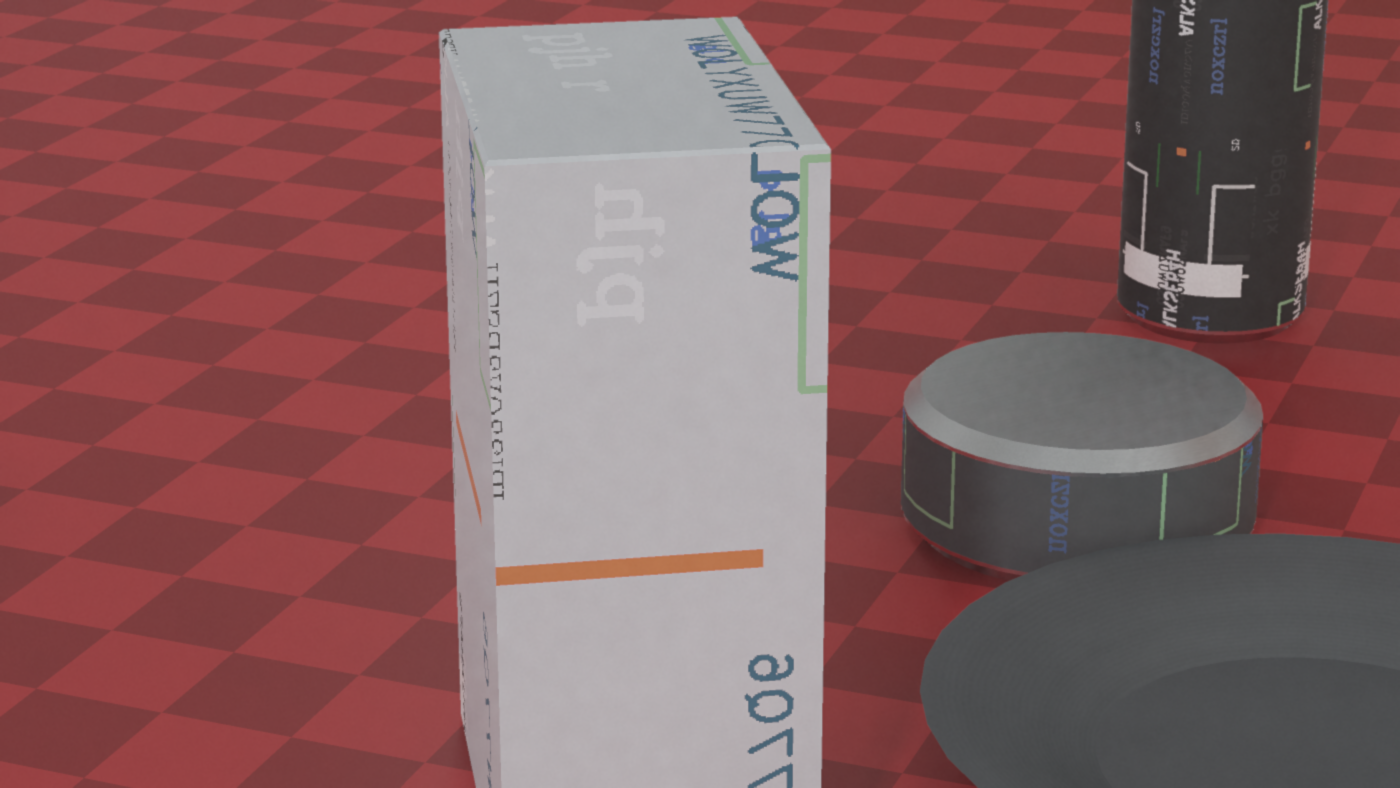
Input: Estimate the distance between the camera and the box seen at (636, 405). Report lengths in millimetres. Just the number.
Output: 541
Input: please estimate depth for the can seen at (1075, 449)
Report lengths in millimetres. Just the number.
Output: 703
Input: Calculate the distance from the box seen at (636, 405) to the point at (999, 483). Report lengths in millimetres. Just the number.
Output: 186
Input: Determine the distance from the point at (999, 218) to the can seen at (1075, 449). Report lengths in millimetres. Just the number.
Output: 276
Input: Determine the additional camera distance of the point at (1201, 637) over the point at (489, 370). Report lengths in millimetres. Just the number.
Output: 140
